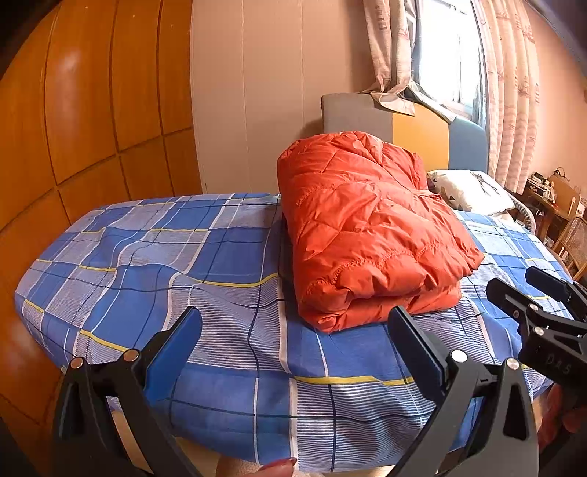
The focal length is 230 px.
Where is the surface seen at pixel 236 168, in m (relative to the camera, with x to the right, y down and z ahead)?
(-0.420, -0.564, 1.586)

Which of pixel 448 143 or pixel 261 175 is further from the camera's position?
pixel 261 175

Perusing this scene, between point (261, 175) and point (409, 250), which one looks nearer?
point (409, 250)

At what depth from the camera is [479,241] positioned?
1.436 ft

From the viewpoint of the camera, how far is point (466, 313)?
0.260 m

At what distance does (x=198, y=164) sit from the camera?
5.216 feet

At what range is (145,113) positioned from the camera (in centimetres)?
88.4

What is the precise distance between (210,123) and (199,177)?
1.436ft

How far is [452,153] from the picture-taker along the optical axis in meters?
1.000

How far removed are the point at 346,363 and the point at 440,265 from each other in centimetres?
14.7

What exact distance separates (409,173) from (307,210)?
0.673ft

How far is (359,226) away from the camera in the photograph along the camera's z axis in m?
0.241

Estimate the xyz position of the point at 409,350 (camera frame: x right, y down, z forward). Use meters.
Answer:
(0.051, 0.046, 0.081)

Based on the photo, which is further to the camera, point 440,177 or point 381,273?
point 440,177

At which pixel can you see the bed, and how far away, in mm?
(154,264), 345 mm

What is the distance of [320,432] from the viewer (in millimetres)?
154

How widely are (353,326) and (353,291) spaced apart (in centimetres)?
6.6

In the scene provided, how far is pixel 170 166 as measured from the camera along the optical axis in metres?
1.238
